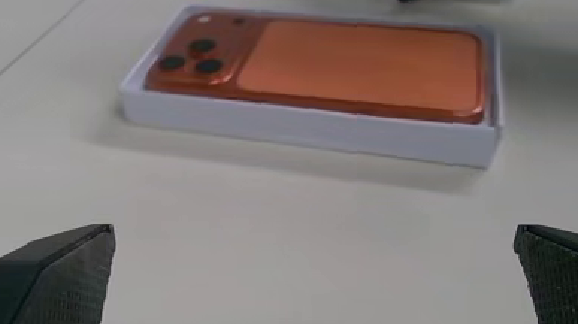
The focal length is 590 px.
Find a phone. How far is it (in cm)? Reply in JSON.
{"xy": [362, 69], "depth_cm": 28.2}
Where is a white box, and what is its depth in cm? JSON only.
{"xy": [445, 144], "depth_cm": 25.4}
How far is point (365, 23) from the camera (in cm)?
31.5
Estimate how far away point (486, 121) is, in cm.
25.5
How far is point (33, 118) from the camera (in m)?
0.300
